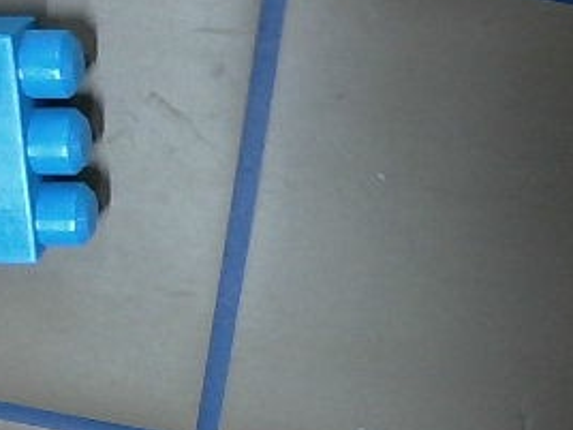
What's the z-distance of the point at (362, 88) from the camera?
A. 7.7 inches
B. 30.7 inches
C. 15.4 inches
C
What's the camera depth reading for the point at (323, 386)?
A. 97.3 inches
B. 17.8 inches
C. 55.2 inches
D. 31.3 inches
B
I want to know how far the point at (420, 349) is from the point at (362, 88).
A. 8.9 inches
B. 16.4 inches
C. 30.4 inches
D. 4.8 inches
D
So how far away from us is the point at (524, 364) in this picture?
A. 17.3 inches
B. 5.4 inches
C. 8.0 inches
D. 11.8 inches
A
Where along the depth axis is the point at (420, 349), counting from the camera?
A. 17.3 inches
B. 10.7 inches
A
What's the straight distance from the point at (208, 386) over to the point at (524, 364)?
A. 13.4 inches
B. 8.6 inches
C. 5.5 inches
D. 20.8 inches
C
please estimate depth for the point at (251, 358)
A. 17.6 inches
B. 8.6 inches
A
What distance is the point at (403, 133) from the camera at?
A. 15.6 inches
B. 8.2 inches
A
